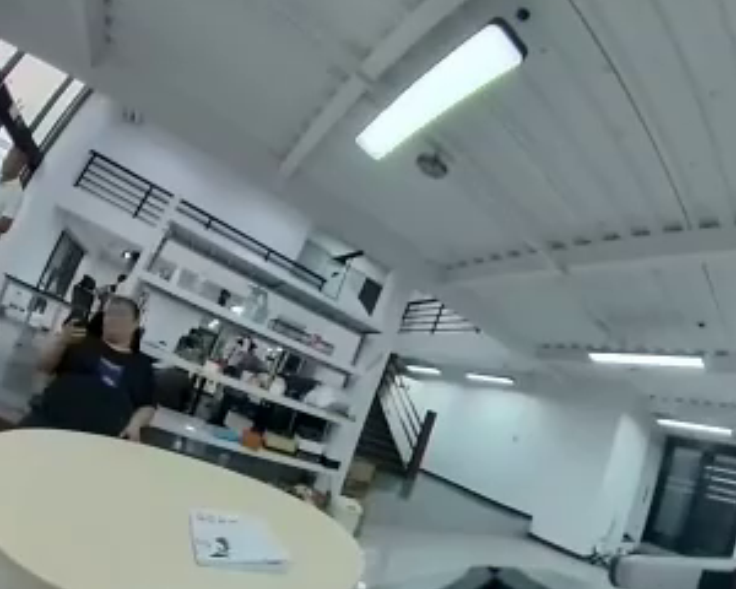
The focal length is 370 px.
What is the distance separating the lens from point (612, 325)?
11.206 ft

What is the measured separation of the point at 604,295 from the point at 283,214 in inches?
278.88

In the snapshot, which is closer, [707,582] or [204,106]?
[707,582]

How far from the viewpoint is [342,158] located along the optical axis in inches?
124.43

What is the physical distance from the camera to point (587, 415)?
4534mm

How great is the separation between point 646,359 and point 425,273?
8.023 ft

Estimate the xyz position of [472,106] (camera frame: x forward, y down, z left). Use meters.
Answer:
(2.083, -1.112, -0.535)

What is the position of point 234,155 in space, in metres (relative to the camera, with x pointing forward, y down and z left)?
(3.371, -1.203, 1.176)

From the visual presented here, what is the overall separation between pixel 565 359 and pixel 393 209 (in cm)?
292.7

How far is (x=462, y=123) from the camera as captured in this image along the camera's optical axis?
2.237 metres

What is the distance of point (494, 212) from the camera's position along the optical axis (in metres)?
2.855

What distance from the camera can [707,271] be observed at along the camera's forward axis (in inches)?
78.47

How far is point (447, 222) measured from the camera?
331.1 centimetres

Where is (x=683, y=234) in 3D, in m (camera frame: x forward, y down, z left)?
(1.845, -0.512, -1.936)

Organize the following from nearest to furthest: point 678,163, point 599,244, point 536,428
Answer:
point 678,163 → point 599,244 → point 536,428

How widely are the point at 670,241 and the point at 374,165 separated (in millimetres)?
2260

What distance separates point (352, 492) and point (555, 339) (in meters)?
3.193

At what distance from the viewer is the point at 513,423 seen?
5.541 meters

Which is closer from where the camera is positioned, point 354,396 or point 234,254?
point 234,254

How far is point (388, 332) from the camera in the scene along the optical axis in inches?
129.93

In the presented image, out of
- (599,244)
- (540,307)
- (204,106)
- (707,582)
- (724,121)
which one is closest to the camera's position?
(707,582)

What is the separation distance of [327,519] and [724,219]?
8.606 ft
